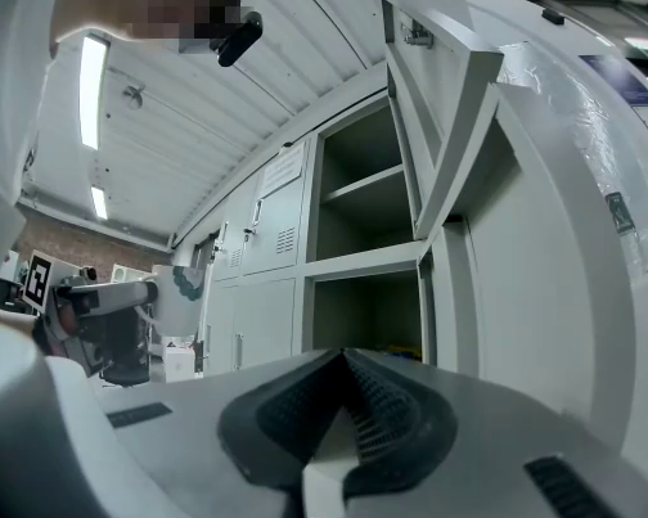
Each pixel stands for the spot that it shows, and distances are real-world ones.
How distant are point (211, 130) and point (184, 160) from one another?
0.63m

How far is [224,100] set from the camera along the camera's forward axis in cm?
128.5

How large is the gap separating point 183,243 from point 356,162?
4.01 m

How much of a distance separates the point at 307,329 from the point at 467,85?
428 millimetres

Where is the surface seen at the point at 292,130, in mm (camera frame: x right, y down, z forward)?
(-284, -1061, 1429)

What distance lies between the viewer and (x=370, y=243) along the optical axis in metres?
0.68

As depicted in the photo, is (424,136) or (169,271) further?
(169,271)

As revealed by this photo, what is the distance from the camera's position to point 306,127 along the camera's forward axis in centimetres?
140.3

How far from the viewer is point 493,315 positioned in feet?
0.30

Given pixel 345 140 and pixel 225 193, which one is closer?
pixel 345 140

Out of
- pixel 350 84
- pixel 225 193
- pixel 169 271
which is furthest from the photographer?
pixel 225 193

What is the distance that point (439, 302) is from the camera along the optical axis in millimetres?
213

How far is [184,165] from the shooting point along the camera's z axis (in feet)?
6.43

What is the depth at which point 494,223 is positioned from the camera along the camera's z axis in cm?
8.7

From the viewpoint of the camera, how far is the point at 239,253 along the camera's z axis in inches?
26.04

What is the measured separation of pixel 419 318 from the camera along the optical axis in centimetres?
59.4

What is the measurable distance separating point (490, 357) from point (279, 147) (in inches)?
75.73

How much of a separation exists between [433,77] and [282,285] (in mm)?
465

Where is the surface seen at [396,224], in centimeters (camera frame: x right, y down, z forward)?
(24.5, -11.7, 61.9)

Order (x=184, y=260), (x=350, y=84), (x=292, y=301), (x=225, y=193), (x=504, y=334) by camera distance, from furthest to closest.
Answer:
(x=184, y=260), (x=225, y=193), (x=350, y=84), (x=292, y=301), (x=504, y=334)

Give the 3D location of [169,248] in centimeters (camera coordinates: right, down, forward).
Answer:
(-338.9, -18.4, 372.3)

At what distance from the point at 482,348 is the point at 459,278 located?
5.5 cm

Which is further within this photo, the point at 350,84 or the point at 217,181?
the point at 217,181
